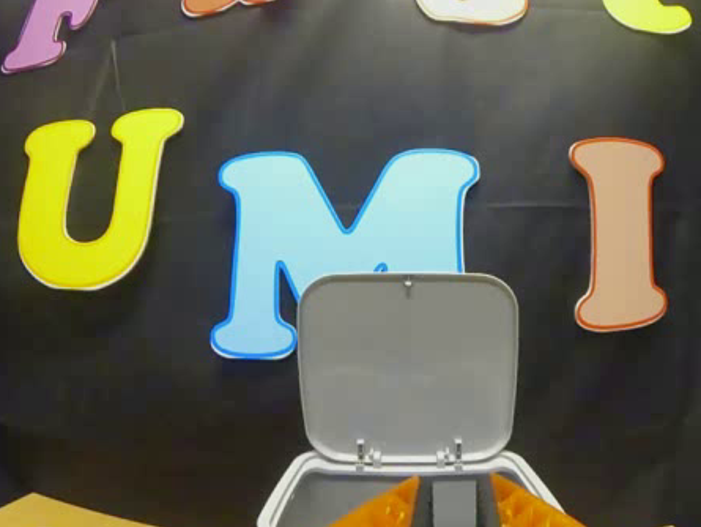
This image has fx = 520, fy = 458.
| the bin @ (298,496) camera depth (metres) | 0.356 |
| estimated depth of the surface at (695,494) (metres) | 0.578 |
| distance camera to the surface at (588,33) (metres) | 0.648 |
